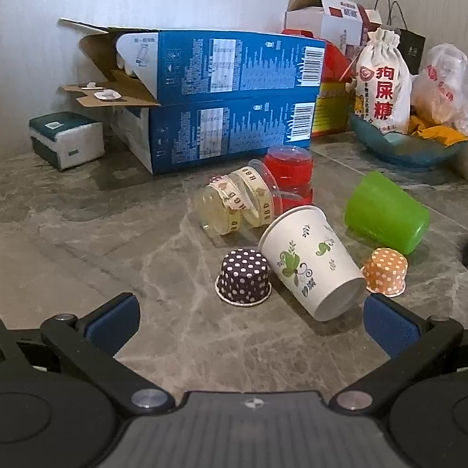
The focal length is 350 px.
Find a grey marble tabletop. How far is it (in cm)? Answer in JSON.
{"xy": [65, 240], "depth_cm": 34.3}
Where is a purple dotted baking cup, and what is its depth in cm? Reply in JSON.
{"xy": [244, 278], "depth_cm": 28.1}
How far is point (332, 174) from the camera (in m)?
0.537
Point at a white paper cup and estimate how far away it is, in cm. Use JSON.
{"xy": [310, 261], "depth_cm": 26.5}
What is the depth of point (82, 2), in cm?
49.7
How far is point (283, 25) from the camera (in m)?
0.798
